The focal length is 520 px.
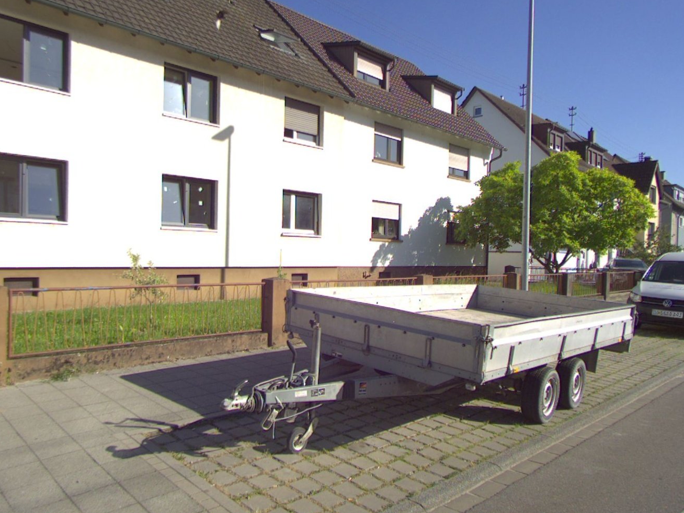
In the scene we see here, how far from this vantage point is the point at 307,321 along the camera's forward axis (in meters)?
5.08

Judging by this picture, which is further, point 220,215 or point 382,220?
point 382,220

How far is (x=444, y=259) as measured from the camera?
22155 mm

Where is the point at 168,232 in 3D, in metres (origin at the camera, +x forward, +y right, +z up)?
(12.52, -4.33, 0.57)

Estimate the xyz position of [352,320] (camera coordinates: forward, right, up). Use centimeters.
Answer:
(469, 8, -55)

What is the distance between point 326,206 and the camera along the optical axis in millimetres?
16713

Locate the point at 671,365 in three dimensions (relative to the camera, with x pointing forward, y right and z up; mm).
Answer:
(8265, 4772, -1545)

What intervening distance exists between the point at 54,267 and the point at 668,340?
1253cm

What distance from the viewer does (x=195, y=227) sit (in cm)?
1310

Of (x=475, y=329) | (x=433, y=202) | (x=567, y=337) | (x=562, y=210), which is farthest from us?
(x=433, y=202)

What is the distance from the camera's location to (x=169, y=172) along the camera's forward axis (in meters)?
12.5

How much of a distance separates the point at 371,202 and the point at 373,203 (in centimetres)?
22

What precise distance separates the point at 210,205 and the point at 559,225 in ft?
40.0

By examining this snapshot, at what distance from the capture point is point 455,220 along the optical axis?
904 inches

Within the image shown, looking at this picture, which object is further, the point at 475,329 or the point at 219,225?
the point at 219,225

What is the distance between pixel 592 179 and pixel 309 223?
993 cm

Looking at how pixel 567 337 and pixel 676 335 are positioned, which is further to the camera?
pixel 676 335

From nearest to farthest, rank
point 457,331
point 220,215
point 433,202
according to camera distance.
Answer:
point 457,331 → point 220,215 → point 433,202

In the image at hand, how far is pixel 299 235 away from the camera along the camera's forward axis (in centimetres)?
1591

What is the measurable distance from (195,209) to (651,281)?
12197 mm

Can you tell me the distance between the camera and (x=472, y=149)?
2364cm

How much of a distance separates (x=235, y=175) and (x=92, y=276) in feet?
15.4

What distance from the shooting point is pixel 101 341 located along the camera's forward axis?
5876 millimetres
